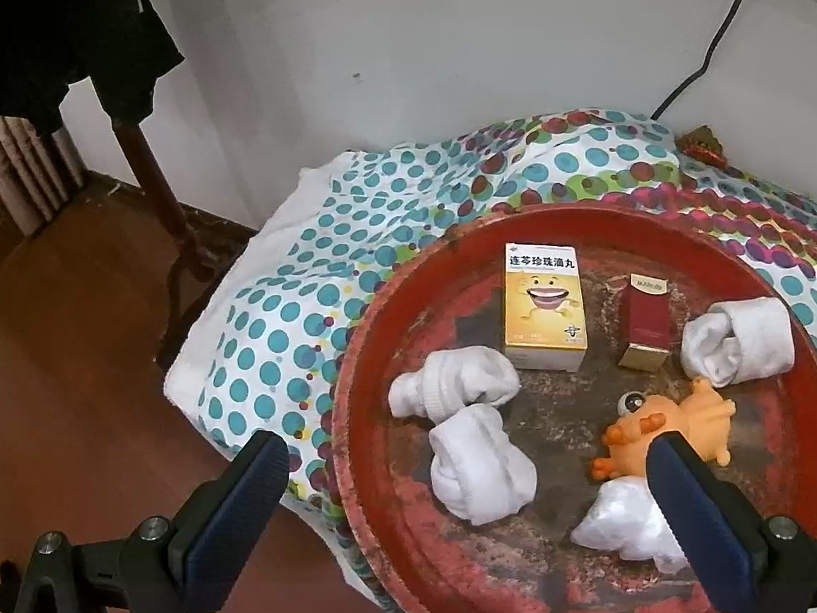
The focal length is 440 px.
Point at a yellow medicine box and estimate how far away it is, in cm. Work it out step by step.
Location: (546, 329)
Edges: (504, 306), (582, 308)
Apparent size = √((582 − 504)² + (308 − 306)²) = 78 px
True size ≈ 5.1 cm
Depth = focal length × true size / apparent size = 440 × 5.1 / 78 = 28.8 cm
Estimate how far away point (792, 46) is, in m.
0.301
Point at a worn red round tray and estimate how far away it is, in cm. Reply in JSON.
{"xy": [541, 610], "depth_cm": 18.9}
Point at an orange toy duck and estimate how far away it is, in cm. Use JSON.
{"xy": [702, 418], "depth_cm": 20.9}
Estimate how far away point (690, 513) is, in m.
0.079
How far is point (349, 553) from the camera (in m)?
0.317
